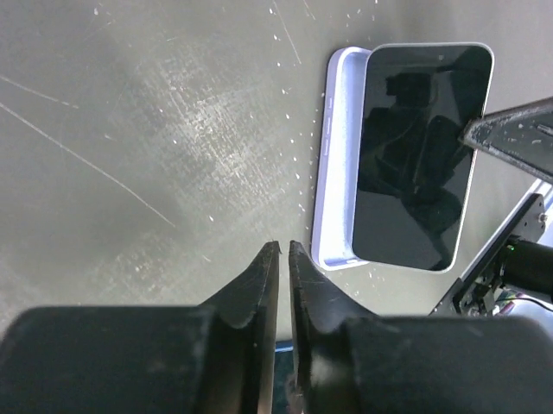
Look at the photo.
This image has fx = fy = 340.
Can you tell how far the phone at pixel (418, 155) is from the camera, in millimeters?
215 mm
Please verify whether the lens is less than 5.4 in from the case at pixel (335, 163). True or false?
false
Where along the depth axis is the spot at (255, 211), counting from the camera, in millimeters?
211 mm
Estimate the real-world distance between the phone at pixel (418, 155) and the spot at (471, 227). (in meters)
0.206 m
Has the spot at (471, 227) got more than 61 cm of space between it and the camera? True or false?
false
